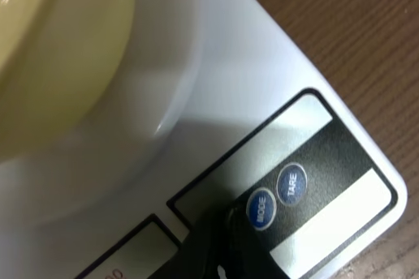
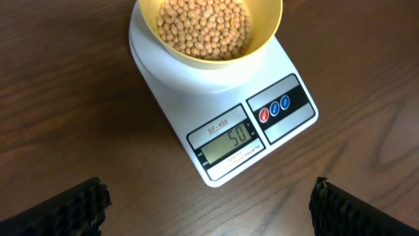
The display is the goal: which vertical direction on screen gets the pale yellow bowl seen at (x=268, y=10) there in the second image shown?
down
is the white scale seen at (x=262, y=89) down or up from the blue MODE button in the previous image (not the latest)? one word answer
up
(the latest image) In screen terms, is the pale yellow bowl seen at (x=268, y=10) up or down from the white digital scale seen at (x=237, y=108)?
up
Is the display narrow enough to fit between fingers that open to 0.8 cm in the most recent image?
no
